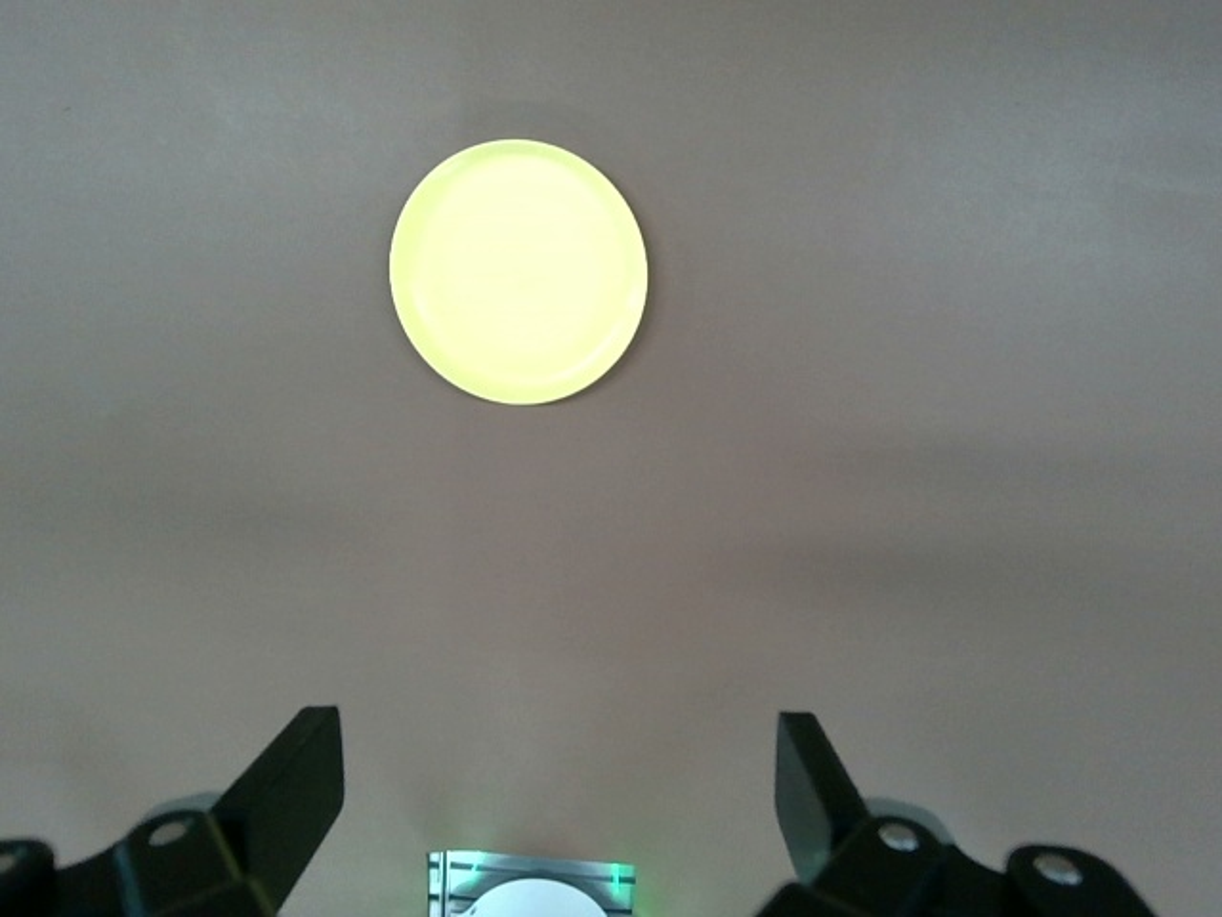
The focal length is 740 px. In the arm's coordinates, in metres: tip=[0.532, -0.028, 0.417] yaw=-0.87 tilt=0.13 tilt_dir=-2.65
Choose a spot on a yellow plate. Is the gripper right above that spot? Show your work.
Yellow plate: pixel (520, 276)
Spot straight below the gripper: (611, 405)
Gap right in the picture ~ -0.066 m
Gap up in the picture ~ 0.097 m
Picture right, in the arm's axes = (cos(yaw), sin(yaw)) = (cos(-0.87), sin(-0.87)) = (0.645, -0.764)
Picture up, in the arm's axes = (-sin(yaw), cos(yaw)) = (0.764, 0.645)
Move = gap right * picture right + gap up * picture up = -0.066 * (0.645, -0.764) + 0.097 * (0.764, 0.645) = (0.032, 0.113) m
Goal = tip + move = (0.532, -0.028) + (0.032, 0.113) = (0.564, 0.085) m
Length of the move = sqrt(0.032**2 + 0.113**2) = 0.117 m
Lined up (within 0.02 m)? 0.117 >= 0.02, so no
